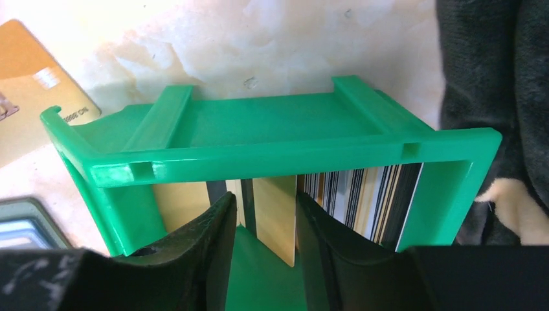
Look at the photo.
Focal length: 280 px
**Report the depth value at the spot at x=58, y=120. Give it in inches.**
4.5 inches.

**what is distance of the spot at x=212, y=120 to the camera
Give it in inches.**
5.2 inches.

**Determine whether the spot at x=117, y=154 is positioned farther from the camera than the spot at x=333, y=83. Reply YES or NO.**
NO.

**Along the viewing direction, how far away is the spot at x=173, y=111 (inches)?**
4.8 inches.

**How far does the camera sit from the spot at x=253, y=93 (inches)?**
6.3 inches.

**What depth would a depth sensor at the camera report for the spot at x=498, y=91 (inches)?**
5.4 inches.

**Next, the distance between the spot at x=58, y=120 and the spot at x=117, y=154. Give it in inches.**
2.0 inches.

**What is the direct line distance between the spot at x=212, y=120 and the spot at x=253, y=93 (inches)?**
1.5 inches.

